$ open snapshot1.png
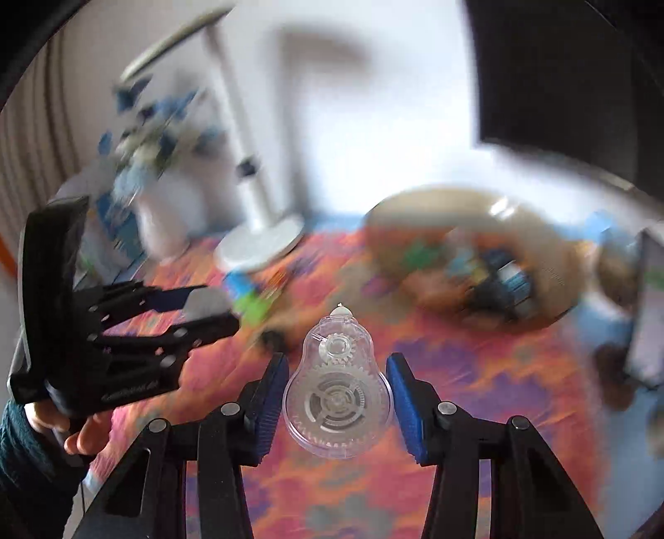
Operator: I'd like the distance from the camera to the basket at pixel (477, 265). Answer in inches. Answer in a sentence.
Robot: The basket at pixel (477, 265) sits about 10.6 in away.
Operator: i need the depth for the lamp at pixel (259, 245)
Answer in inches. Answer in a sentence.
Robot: It's roughly 15.5 in from the lens.
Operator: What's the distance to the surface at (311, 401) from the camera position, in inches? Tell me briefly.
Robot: 4.1 in from the camera.
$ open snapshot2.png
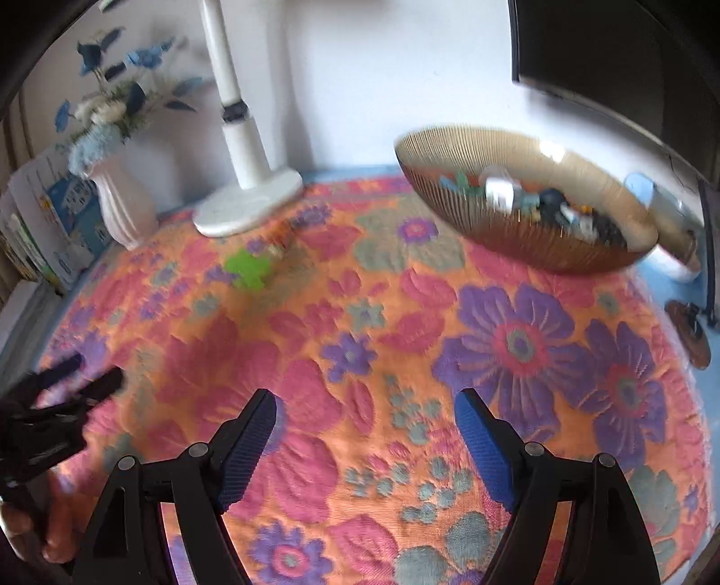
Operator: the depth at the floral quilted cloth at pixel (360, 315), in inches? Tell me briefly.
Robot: 7.3 in from the camera.
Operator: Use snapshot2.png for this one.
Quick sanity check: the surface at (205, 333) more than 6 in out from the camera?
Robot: Yes
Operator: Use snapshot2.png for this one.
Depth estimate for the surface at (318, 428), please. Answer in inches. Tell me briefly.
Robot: Somewhere near 5.4 in.
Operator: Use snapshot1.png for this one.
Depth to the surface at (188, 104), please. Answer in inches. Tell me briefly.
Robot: 13.0 in, roughly.
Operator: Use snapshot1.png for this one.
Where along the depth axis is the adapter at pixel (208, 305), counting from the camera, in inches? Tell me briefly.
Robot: Approximately 5.8 in.
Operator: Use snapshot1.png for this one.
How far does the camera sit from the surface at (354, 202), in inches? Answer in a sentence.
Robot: The camera is 18.4 in from the surface at (354, 202).
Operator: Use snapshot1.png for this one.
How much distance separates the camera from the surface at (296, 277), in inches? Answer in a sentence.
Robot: It's about 13.4 in away.
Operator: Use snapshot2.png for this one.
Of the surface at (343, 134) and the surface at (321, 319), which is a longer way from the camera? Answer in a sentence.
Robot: My answer is the surface at (343, 134).
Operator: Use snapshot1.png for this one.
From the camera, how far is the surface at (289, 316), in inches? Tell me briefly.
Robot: 11.4 in, roughly.
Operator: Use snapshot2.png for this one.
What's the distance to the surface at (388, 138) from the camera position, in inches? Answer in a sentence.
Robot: It's roughly 14.2 in from the lens.
